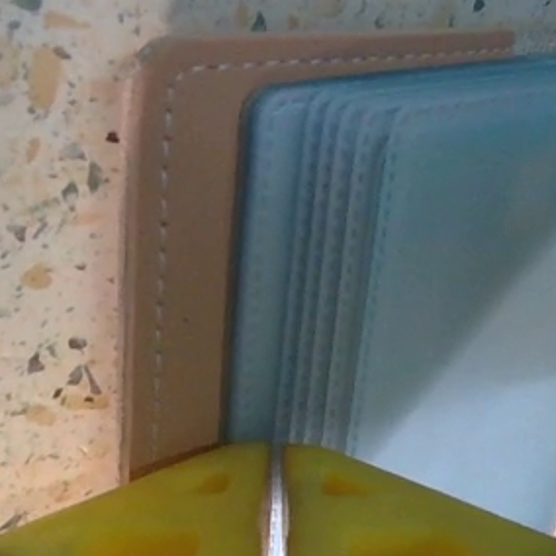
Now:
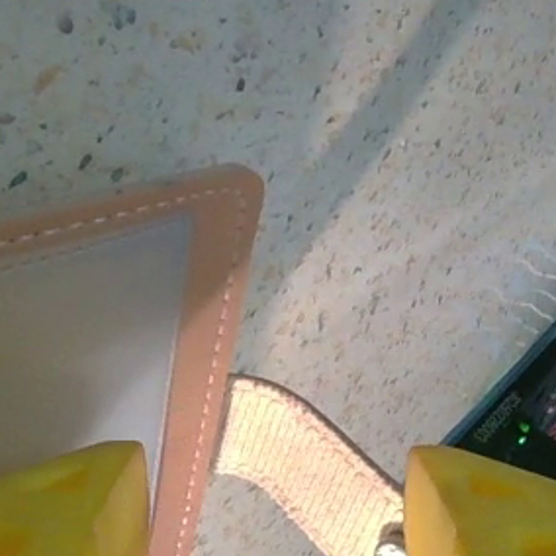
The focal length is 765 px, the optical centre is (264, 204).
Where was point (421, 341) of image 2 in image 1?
out of view
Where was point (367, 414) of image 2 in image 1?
out of view
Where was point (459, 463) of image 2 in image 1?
on the gripper
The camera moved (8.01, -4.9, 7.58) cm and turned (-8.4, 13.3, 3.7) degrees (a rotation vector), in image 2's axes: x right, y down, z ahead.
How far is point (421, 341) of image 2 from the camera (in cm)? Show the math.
Match in image 1: out of view, so can't triangulate
Depth ≈ 23.9 cm
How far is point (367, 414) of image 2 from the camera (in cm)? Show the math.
Match in image 1: out of view, so can't triangulate
Depth ≈ 22.4 cm
